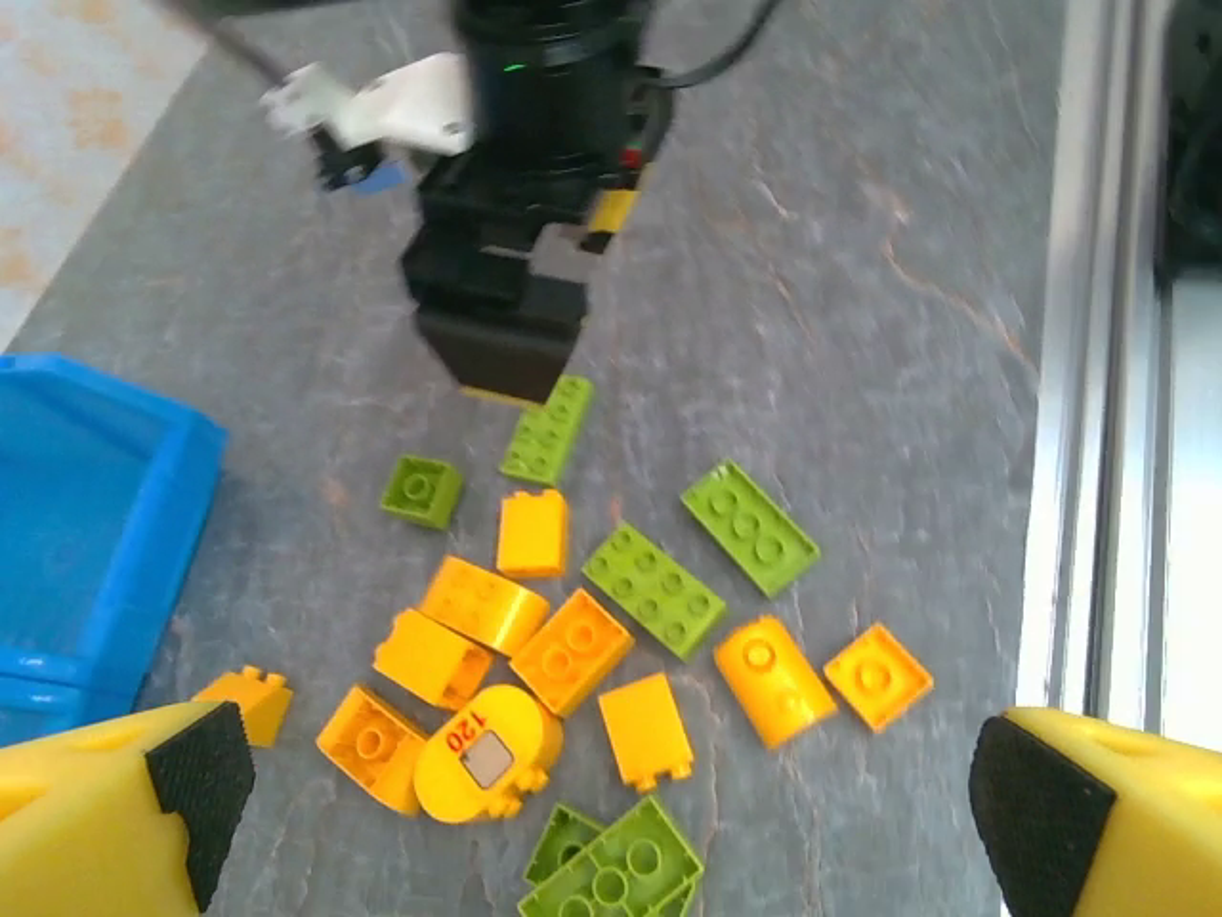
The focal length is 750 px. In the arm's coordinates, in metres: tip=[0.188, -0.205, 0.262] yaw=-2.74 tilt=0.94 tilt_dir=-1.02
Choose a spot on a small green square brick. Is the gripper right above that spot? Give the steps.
Small green square brick: pixel (426, 486)
Spot straight below the gripper: (745, 812)
Gap right in the picture ≈ -0.150 m
Gap up in the picture ≈ 0.156 m
Picture right, in the arm's axes = (cos(yaw), sin(yaw)) = (cos(-2.74), sin(-2.74)) = (-0.920, -0.391)
Picture up, in the arm's axes = (-sin(yaw), cos(yaw)) = (0.391, -0.920)
Move = gap right × picture right + gap up × picture up = -0.150 × (-0.920, -0.391) + 0.156 × (0.391, -0.920) = (0.199, -0.085) m
New position = tip + move = (0.188, -0.205) + (0.199, -0.085) = (0.387, -0.290) m
Distance to move = √(0.199² + (-0.085)²) = 0.216 m
Lined up (within 0.02 m)? 0.216 ≥ 0.02, so no
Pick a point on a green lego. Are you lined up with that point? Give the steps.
Green lego: pixel (537, 457)
Spot straight below the gripper: (745, 812)
Gap right in the picture ≈ -0.093 m
Gap up in the picture ≈ 0.172 m
Picture right, in the arm's axes = (cos(yaw), sin(yaw)) = (cos(-2.74), sin(-2.74)) = (-0.920, -0.391)
Picture up, in the arm's axes = (-sin(yaw), cos(yaw)) = (0.391, -0.920)
Move = gap right × picture right + gap up × picture up = -0.093 × (-0.920, -0.391) + 0.172 × (0.391, -0.920) = (0.153, -0.122) m
New position = tip + move = (0.188, -0.205) + (0.153, -0.122) = (0.341, -0.327) m
Distance to move = √(0.153² + (-0.122)²) = 0.196 m
Lined up (within 0.02 m)? 0.196 ≥ 0.02, so no
